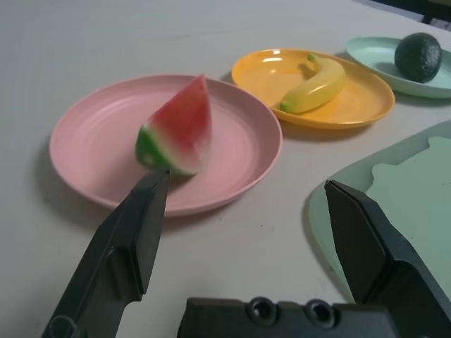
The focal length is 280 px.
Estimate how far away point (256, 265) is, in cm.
17.8
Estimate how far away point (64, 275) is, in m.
0.17
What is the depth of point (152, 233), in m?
0.10
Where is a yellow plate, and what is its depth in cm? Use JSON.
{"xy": [268, 73], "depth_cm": 36.0}
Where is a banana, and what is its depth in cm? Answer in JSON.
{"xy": [313, 93], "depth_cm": 30.2}
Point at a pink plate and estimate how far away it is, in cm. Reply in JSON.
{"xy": [93, 139], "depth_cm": 24.7}
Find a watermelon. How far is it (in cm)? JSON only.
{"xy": [168, 146], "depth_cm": 18.6}
